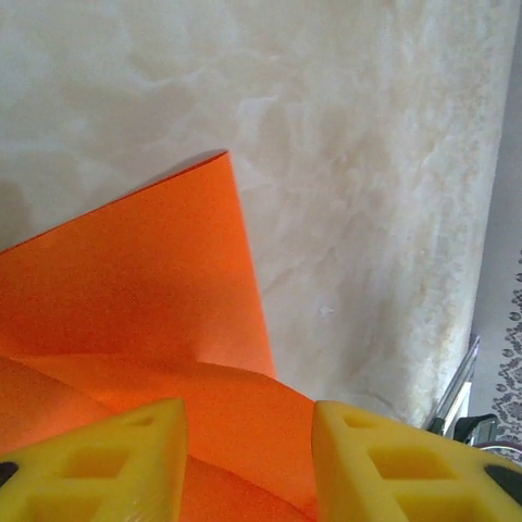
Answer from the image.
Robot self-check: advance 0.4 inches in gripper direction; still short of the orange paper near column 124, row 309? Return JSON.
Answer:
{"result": true}
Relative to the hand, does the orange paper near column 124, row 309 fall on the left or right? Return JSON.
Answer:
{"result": "left"}
